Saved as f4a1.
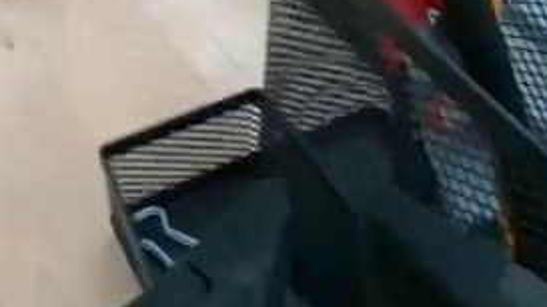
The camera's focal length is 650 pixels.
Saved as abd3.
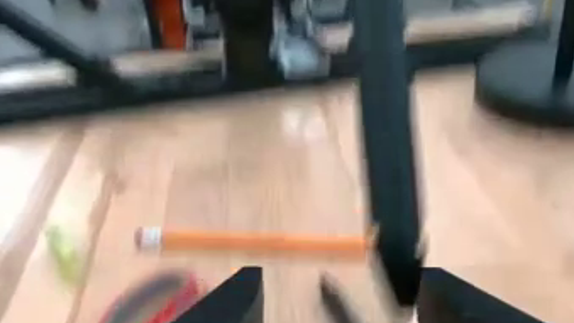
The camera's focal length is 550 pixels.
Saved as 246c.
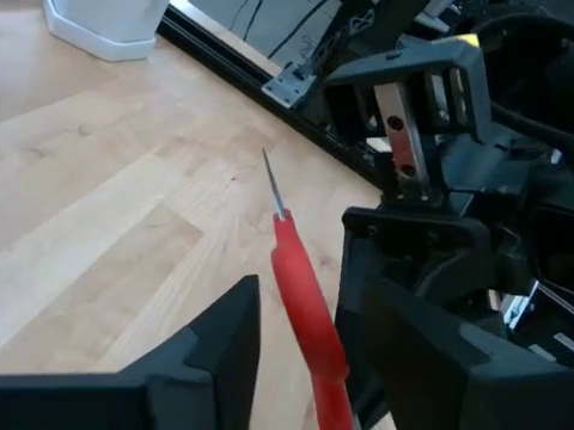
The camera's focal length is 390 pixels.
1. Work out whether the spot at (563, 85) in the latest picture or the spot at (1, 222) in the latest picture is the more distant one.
The spot at (1, 222) in the latest picture lies farther out.
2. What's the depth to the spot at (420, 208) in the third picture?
Around 155 millimeters.
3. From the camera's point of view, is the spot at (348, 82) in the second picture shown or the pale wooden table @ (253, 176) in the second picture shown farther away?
The spot at (348, 82) in the second picture shown.
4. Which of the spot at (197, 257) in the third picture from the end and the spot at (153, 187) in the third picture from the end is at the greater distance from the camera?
The spot at (153, 187) in the third picture from the end is further.
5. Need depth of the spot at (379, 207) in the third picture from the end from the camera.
It's roughly 95 millimeters from the lens.
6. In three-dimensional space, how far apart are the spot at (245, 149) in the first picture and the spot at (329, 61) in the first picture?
Roughly 63 millimeters in a straight line.
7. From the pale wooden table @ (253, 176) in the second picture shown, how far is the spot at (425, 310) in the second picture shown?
350 millimeters or so.
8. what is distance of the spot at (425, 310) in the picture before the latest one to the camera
It's about 97 millimeters away.
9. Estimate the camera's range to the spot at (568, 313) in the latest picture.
About 596 millimeters.
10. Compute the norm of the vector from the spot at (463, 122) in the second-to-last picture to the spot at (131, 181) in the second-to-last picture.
Around 293 millimeters, point to point.
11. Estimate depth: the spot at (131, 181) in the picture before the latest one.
Roughly 455 millimeters.
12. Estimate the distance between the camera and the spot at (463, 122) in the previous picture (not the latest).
The spot at (463, 122) in the previous picture (not the latest) sits about 490 millimeters away.
